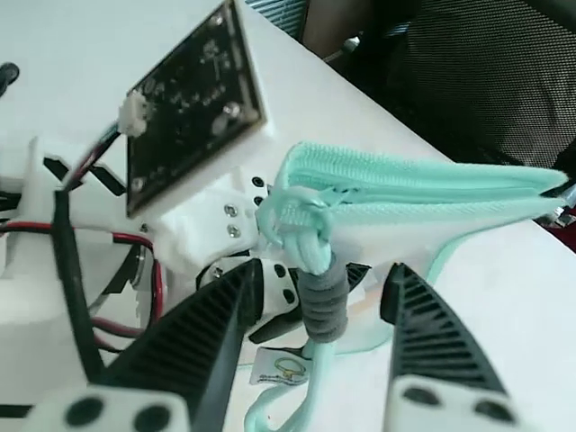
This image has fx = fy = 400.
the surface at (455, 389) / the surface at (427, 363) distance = 0.4 inches
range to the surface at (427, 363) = 3.6 inches
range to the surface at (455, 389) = 3.2 inches
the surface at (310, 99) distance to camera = 18.5 inches
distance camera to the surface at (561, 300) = 15.9 inches
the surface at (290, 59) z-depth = 19.7 inches
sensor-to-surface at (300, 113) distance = 17.8 inches
